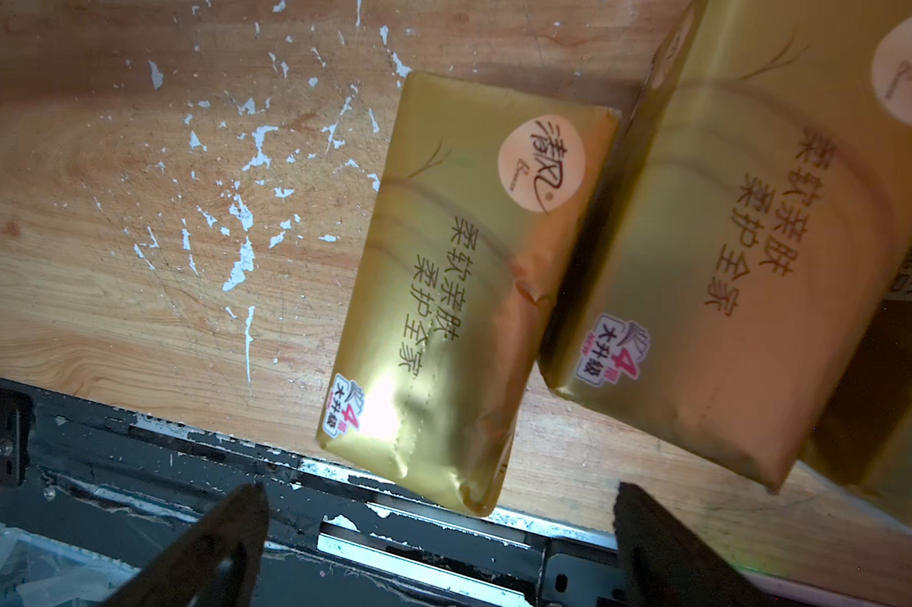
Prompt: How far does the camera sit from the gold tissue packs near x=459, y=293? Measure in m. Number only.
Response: 0.130

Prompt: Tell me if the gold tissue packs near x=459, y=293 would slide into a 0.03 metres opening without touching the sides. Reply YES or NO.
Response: NO.

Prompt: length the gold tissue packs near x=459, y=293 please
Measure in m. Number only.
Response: 0.148

